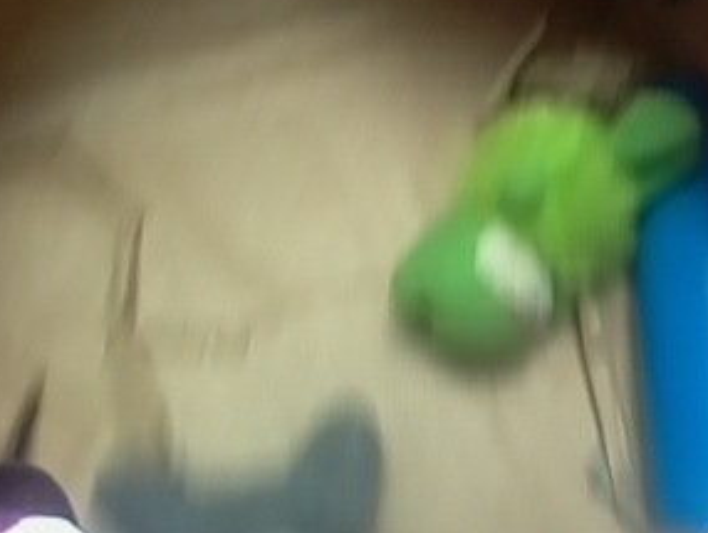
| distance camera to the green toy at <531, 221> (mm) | 183 |
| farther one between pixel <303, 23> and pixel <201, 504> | pixel <303, 23> |
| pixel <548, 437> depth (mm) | 194 |
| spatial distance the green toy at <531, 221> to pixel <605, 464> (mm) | 60 |
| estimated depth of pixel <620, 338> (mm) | 200 |
